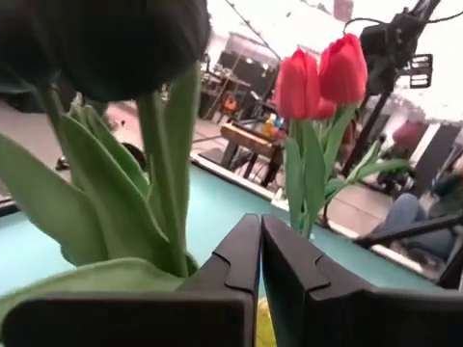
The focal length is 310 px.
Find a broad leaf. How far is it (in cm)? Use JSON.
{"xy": [65, 217], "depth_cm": 10.1}
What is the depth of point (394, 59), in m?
0.53
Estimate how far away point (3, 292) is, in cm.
31.4
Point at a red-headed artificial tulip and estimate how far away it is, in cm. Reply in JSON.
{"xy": [343, 75], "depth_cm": 21.3}
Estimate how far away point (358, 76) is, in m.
0.22
